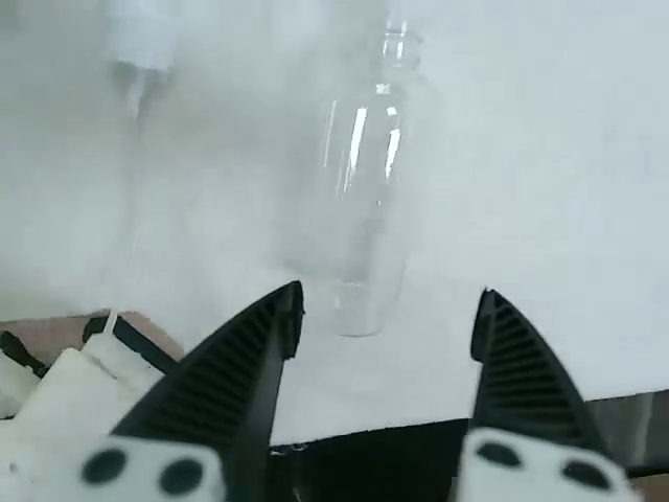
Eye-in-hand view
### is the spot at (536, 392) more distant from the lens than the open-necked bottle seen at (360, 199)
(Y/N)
N

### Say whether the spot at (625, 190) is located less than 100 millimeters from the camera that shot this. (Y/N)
N

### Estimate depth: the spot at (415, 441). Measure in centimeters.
Around 24.6 centimeters.

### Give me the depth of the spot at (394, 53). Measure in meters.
It's about 0.177 meters away.

